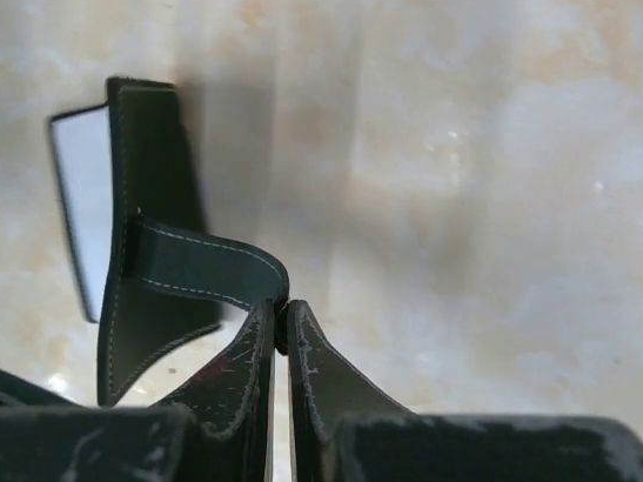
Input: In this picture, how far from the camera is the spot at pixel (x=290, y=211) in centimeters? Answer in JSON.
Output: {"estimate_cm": 20.2}
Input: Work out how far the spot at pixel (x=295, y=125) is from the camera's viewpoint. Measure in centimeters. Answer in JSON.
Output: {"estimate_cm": 19.4}
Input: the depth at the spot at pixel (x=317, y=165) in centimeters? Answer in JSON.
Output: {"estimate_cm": 19.3}
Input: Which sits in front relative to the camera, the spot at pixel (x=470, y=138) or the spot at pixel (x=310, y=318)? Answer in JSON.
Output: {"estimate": "spot at pixel (x=310, y=318)"}
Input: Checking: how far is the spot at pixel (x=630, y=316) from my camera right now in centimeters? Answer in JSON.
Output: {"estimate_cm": 16.2}
